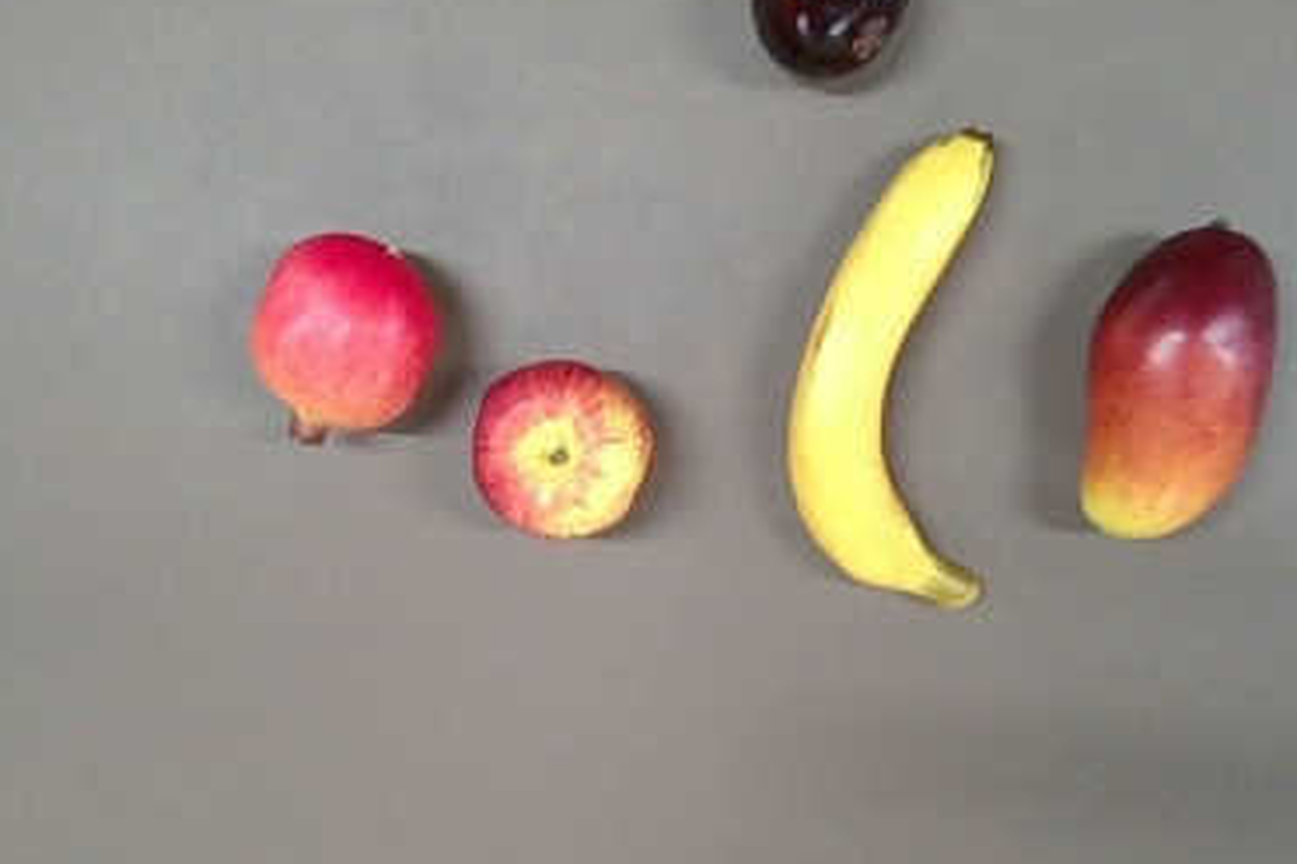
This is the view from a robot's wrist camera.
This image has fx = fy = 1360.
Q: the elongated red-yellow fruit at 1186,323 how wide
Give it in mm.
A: roughly 64 mm
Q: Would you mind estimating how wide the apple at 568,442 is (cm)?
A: Maybe 7 cm.
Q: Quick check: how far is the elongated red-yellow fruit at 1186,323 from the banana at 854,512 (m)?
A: Looks like 0.14 m.
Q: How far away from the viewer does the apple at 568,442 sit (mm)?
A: Looks like 536 mm.
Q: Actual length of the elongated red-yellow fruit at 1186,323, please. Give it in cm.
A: I'd put the elongated red-yellow fruit at 1186,323 at 11 cm.
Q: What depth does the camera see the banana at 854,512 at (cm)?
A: Around 55 cm.
